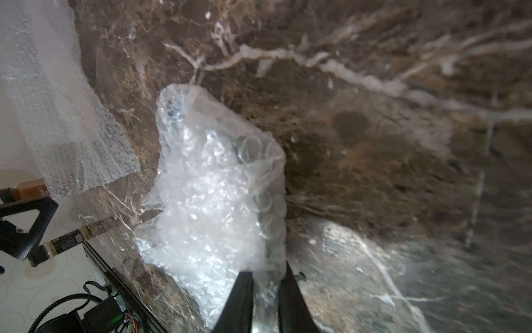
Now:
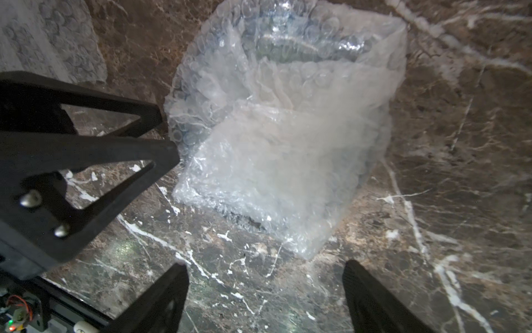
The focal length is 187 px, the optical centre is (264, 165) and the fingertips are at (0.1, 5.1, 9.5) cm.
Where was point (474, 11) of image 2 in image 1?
[448, 51]
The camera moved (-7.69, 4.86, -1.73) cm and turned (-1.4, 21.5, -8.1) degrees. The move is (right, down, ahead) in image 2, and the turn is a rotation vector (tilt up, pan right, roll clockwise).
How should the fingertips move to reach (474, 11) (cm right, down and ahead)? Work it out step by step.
Match in image 1: (448, 51)
Lens distortion: small
Without the rotation = (448, 51) rotated by (1.4, -21.5, 8.1) degrees = (355, 89)
Disparity in x = 355 - 474 = -119 px
Pixels from centre = 355 - 264 = 91 px
Depth = (focal length × move right - pixels from centre × move ahead) / disparity = (187 × (-7.69) - 91 × (-1.73)) / (-119) = (-1438.03 - (-157.43)) / (-119) = -1280.6 / (-119) = 10.8 cm
Right of the camera ≈ 12.2 cm
Down from the camera ≈ -8.3 cm
From the fingertips = (right, down, depth) - fingertips = (12.2, -8.3, 10.8) - (0.1, 5.1, 9.5) = (12.1, -13.4, 1.3) cm
Between the fingers? no
